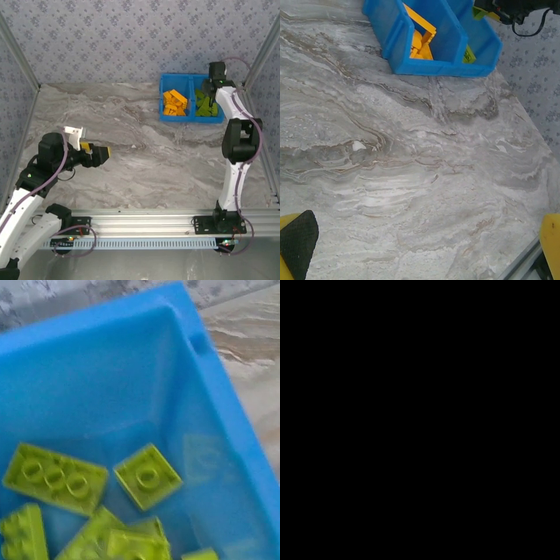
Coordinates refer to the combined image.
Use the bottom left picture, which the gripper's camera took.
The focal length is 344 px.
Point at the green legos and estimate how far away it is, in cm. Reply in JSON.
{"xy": [55, 478], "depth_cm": 23.0}
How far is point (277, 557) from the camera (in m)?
0.126
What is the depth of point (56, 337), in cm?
15.8
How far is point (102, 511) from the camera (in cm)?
22.7
